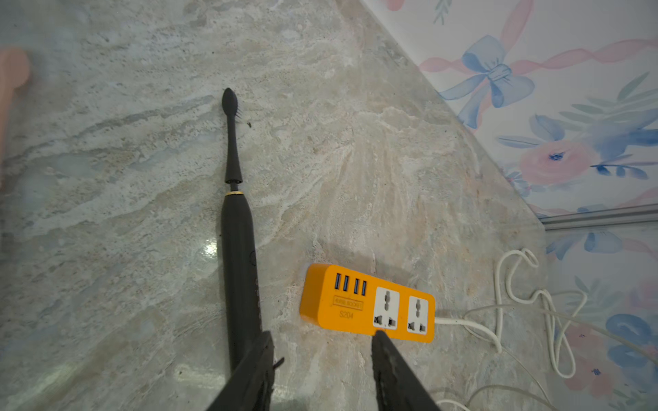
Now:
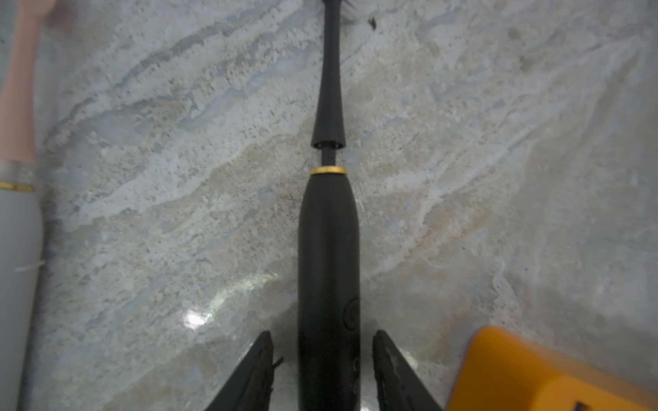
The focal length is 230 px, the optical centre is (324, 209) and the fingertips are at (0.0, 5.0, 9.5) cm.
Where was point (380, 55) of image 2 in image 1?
[254, 139]
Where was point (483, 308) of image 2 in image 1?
[310, 256]
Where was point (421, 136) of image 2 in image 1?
[276, 179]
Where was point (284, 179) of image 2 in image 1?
[206, 199]
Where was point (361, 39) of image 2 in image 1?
[244, 131]
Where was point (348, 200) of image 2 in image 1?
[246, 208]
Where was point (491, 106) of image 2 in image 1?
[304, 167]
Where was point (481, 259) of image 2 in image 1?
[307, 233]
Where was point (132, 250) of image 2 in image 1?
[89, 250]
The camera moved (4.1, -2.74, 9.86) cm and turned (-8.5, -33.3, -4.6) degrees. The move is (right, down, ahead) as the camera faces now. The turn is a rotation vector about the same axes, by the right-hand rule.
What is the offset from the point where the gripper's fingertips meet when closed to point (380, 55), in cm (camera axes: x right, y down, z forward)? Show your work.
Match in image 1: (254, 139)
Lens distortion: small
Without the rotation = (254, 139) rotated by (8.5, 33.3, 4.6) degrees = (400, 98)
Shift in y = 98 - 55 = 43 px
Pixels from centre = 98 - 209 = -111 px
Depth = (focal length · move down - pixels from centre · move ahead) / shift = (230 · (-2.74) - (-111) · 9.86) / 43 = (-630.2 - (-1094.46)) / 43 = 464.26 / 43 = 10.8 cm
Right of the camera ≈ 2.6 cm
Down from the camera ≈ -6.8 cm
Offset = (right, down, depth) - fingertips = (2.6, -6.8, 10.8) - (0.0, 5.0, 9.5) = (2.6, -11.8, 1.3) cm
Between the fingers? no
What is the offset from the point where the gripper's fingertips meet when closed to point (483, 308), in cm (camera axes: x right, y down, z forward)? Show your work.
Match in image 1: (310, 256)
Lens distortion: small
Without the rotation = (310, 256) rotated by (8.5, 33.3, 4.6) degrees = (452, 229)
Shift in y = 229 - 308 = -79 px
Pixels from centre = 229 - 209 = 20 px
Depth = (focal length · move down - pixels from centre · move ahead) / shift = (230 · (-2.74) - 20 · 9.86) / (-79) = (-630.2 - 197.2) / (-79) = -827.4 / (-79) = 10.5 cm
Right of the camera ≈ 7.3 cm
Down from the camera ≈ 4.3 cm
Offset = (right, down, depth) - fingertips = (7.3, 4.3, 10.5) - (0.0, 5.0, 9.5) = (7.3, -0.7, 1.0) cm
Between the fingers? no
